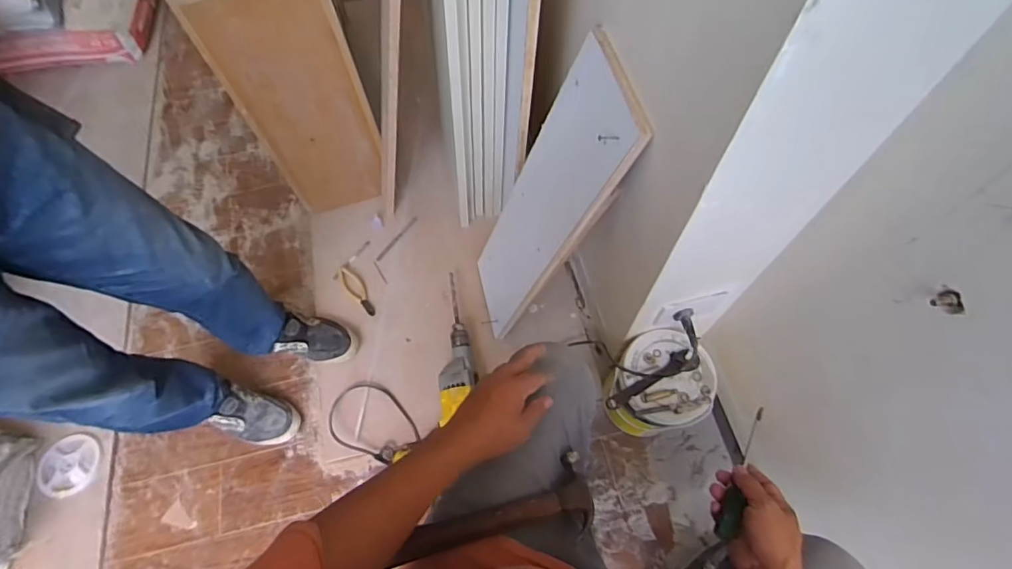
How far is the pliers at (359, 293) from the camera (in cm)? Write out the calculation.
Opposite edges: (338, 269), (376, 311)
Actual size across the view ~ 14.0 cm
Size in pixels = sqrt((376 - 338)**2 + (311 - 269)**2) = 57 px
Focal length ~ 490 px
Distance from the camera = focal length * actual size / size in pixels = 490 * 14.0 / 57 = 120.4 cm
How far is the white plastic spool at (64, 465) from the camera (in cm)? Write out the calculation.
Opposite edges: (68, 435), (68, 496)
Actual size across the view ~ 13.3 cm
Size in pixels = 496 - 435 = 61 px
Distance from the camera = focal length * actual size / size in pixels = 490 * 13.3 / 61 = 106.8 cm
